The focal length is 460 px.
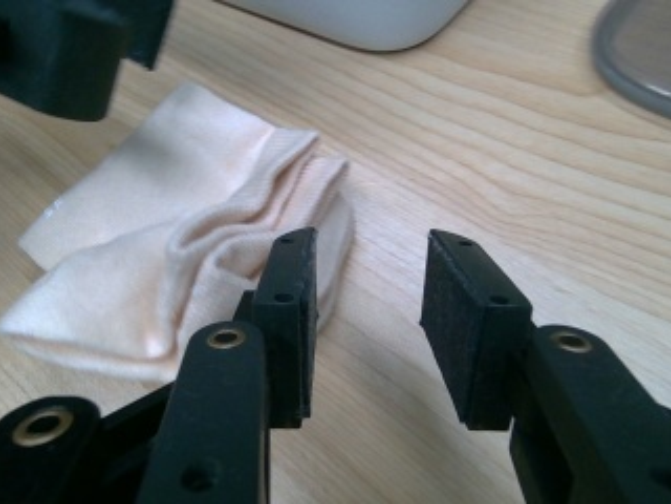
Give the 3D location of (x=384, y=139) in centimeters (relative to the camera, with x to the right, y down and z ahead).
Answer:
(1.8, -4.2, 16.9)

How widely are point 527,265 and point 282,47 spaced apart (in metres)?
0.143

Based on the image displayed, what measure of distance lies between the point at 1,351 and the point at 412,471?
13.1cm

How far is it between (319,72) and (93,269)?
0.416 ft

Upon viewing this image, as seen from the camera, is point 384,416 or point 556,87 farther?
point 556,87

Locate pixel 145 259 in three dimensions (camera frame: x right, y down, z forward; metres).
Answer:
(-0.045, 0.002, 0.109)

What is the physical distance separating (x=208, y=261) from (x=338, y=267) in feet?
0.146

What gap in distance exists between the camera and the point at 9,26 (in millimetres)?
87

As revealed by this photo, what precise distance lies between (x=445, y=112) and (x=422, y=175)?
0.104 ft

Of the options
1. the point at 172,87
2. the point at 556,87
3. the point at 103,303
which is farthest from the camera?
the point at 172,87

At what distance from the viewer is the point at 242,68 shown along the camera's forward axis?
200 millimetres

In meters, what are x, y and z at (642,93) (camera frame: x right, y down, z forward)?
(0.109, -0.056, 0.160)

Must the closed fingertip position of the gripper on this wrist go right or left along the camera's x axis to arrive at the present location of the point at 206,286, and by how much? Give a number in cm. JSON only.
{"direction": "left", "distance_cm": 3.9}

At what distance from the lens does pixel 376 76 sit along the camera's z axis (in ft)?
0.610

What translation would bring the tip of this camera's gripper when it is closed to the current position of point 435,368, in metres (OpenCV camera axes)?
(0.019, 0.025, 0.012)

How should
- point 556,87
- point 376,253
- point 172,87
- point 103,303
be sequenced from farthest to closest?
1. point 172,87
2. point 556,87
3. point 376,253
4. point 103,303

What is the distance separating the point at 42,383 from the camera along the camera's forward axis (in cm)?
13.6

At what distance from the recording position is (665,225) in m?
0.137

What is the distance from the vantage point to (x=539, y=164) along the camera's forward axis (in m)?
0.154

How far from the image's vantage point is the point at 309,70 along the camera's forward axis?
0.634ft

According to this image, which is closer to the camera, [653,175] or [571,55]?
[653,175]

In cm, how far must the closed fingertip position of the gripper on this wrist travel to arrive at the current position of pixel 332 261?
2.7

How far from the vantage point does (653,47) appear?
0.557 feet

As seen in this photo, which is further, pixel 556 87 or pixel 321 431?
pixel 556 87

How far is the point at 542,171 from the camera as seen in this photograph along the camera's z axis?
15.3 centimetres

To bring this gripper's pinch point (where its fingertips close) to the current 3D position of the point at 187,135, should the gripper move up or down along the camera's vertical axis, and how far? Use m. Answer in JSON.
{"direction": "up", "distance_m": 0.041}

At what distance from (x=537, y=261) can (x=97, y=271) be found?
12.1 cm
